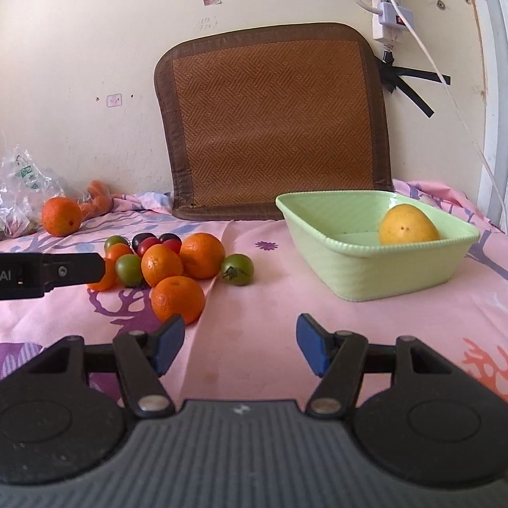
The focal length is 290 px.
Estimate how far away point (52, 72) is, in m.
0.44
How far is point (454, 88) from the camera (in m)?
0.39
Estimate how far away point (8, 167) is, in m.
0.41
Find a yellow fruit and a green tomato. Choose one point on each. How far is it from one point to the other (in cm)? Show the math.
Yellow fruit: pixel (405, 223), depth ≈ 22.1 cm
Green tomato: pixel (238, 270), depth ≈ 23.7 cm
Difference across the image ≈ 14.9 cm
Depth difference = 23.7 − 22.1 = 1.6 cm
Total distance = √(difference across the image² + depth difference²) = √(14.9² + 1.6²) = 15.0 cm
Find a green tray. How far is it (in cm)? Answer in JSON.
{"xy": [334, 226], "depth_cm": 33.9}
